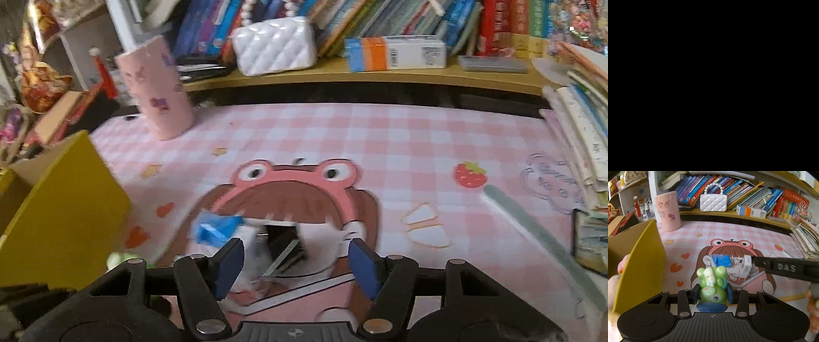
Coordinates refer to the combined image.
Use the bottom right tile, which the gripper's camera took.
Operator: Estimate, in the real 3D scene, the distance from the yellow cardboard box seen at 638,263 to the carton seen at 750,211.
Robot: It's about 47.4 cm.
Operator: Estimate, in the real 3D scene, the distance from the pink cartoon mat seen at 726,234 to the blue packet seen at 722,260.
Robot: It's about 16.9 cm.
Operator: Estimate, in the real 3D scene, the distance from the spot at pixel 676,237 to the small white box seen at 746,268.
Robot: It's about 27.5 cm.
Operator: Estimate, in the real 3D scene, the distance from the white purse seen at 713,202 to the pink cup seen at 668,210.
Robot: It's about 20.7 cm.
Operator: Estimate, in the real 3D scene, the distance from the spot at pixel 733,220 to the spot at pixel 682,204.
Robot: It's about 28.7 cm.
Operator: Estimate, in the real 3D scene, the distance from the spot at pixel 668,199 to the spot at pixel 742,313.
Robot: It's about 39.4 cm.
